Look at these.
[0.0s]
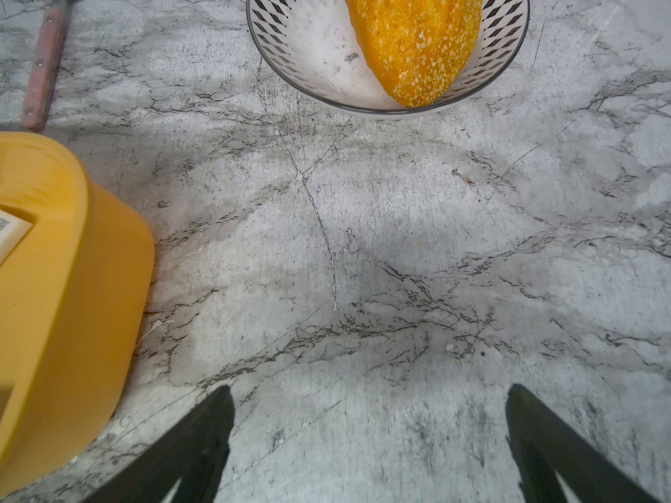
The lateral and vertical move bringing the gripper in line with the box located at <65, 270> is 0.13 meters to the left and 0.03 meters up.
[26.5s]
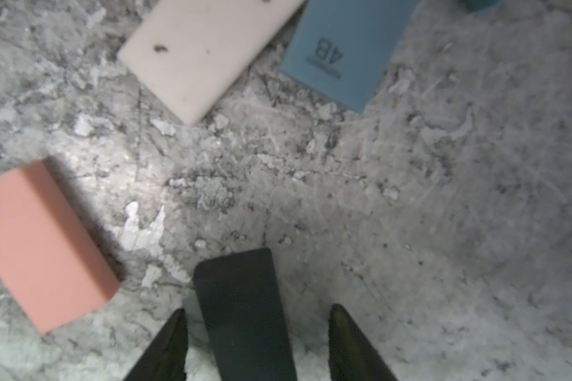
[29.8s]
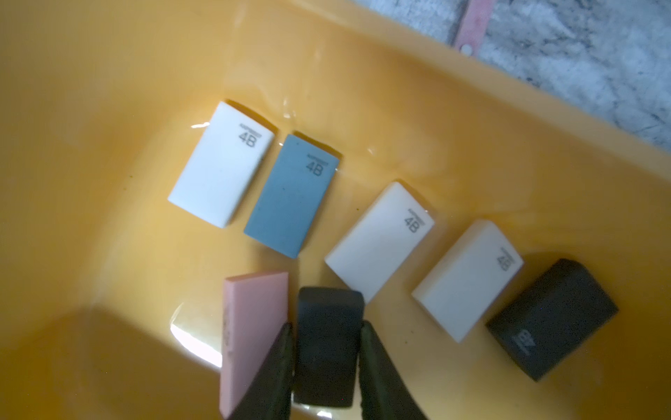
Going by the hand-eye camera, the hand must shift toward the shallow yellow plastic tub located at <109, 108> up.
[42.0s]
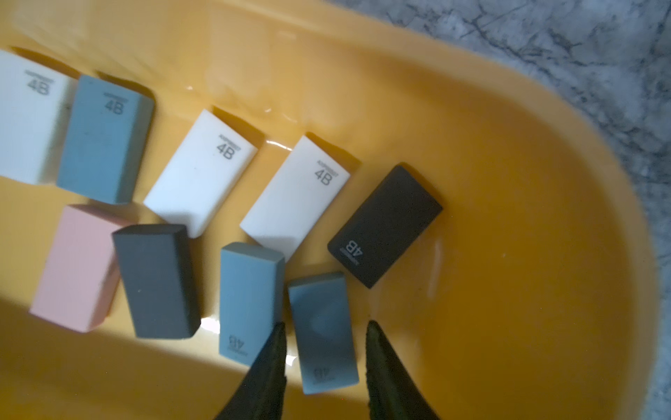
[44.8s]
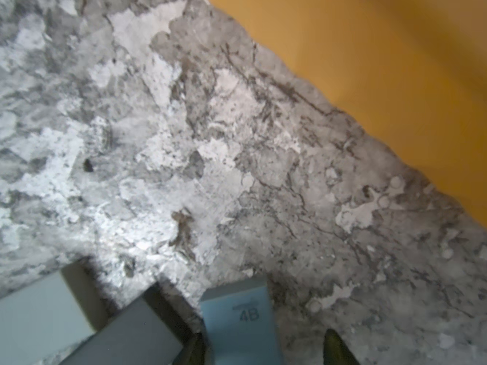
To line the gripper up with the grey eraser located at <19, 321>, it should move 0.09 meters to the left and 0.02 meters up.
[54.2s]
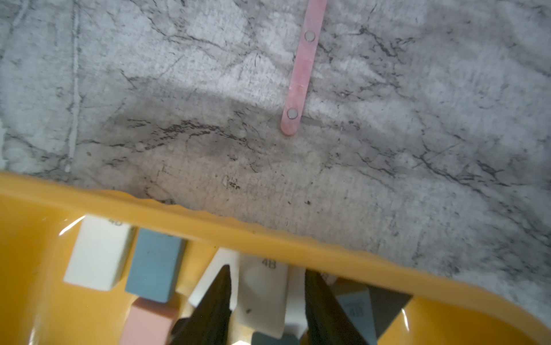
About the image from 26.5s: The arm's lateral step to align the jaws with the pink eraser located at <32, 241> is 0.06 meters to the left.
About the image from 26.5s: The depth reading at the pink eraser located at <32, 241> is 0.08 meters.
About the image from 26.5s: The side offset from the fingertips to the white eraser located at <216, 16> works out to 0.01 meters to the left.
